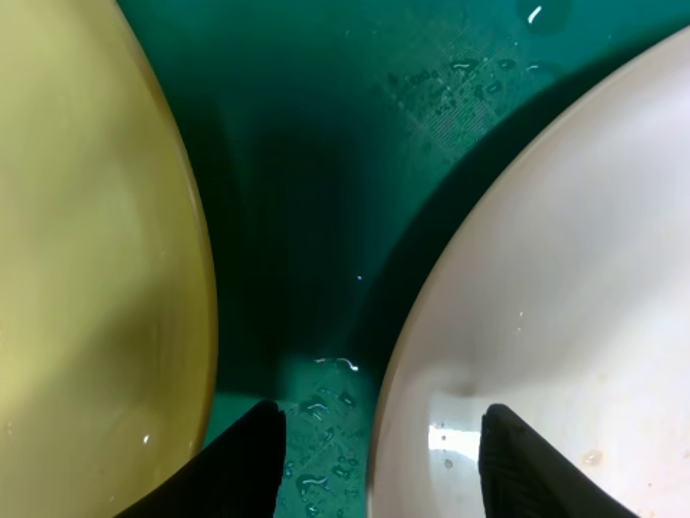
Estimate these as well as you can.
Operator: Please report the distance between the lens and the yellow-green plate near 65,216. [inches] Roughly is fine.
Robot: It's 4 inches away.
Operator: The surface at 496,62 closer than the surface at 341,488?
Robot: Yes
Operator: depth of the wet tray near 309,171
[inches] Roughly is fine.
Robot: Roughly 4 inches.
